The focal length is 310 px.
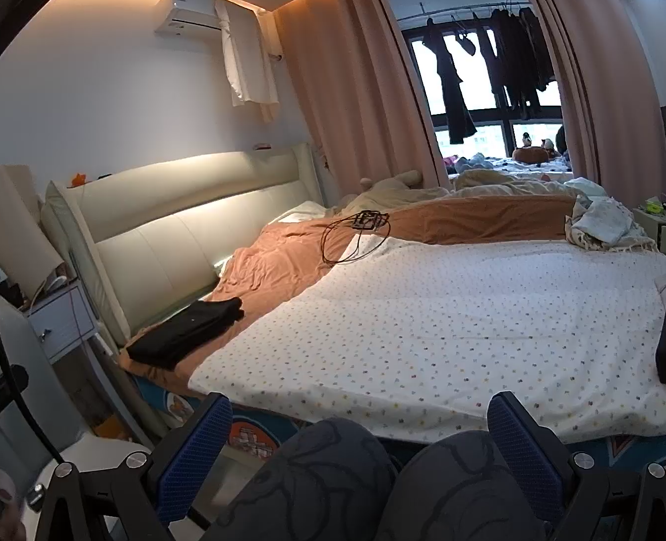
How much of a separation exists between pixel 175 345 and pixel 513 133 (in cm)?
290.4

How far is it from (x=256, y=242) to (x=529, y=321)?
1.336m

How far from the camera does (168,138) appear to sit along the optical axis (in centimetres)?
132.3

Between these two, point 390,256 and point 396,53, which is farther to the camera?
point 396,53

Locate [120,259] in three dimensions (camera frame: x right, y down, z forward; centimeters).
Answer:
(-81.4, -7.0, 96.5)

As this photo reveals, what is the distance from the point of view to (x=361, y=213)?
1381 millimetres

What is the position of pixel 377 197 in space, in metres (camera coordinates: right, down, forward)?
(0.230, -0.396, 1.594)

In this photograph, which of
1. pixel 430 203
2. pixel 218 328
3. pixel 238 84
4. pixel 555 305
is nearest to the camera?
pixel 555 305

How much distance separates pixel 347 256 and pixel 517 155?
75.12 inches

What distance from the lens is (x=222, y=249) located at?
1.404 m

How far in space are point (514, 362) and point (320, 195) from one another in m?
1.931

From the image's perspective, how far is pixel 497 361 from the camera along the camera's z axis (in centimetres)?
41.8

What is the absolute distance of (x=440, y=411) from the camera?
0.361 metres

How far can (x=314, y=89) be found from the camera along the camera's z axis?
77.17 inches

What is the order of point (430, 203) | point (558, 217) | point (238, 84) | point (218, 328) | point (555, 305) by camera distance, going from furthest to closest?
point (238, 84)
point (430, 203)
point (558, 217)
point (218, 328)
point (555, 305)

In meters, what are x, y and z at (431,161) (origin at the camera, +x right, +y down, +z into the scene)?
(0.608, -0.711, 1.792)

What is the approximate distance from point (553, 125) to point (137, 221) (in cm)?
306.5

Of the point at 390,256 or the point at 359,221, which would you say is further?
the point at 359,221

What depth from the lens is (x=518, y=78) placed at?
1645 mm

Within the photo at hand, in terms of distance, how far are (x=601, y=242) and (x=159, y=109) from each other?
78.66 inches

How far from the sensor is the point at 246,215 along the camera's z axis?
1.595 metres

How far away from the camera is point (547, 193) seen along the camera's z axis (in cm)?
100.7

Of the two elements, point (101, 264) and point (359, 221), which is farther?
point (359, 221)
